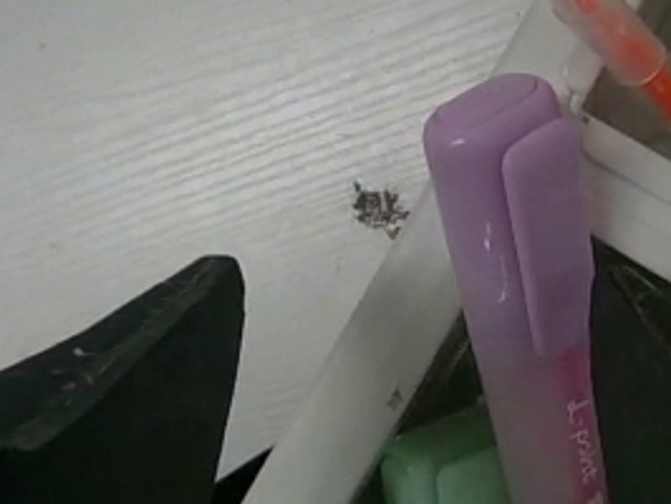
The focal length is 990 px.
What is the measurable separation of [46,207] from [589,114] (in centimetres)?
22.6

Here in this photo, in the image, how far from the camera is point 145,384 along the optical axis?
0.11m

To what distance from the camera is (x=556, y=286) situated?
6.18 inches

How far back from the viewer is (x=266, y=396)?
1.067ft

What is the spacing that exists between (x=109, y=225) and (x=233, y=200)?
0.146 ft

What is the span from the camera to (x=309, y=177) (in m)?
0.32

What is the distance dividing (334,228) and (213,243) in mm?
41

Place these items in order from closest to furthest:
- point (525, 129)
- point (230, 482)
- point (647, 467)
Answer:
point (647, 467)
point (525, 129)
point (230, 482)

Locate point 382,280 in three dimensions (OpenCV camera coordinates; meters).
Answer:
(0.009, 0.005, 0.179)

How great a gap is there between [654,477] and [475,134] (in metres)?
0.06

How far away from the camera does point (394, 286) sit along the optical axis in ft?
0.58

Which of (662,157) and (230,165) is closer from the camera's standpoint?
(662,157)

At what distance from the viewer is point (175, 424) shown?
0.409ft

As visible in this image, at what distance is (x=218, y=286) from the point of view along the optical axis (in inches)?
5.59

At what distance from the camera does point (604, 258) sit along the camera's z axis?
0.17m

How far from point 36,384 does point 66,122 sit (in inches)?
10.03

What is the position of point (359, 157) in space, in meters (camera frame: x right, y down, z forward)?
(0.008, -0.030, 0.312)

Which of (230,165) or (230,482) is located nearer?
(230,482)

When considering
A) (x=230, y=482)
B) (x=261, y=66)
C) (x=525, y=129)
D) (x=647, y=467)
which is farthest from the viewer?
(x=261, y=66)

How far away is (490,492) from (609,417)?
62 mm

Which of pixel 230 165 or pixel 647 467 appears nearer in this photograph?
pixel 647 467

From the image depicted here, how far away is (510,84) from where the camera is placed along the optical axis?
14.9cm

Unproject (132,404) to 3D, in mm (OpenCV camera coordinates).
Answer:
(-21, 16, 108)
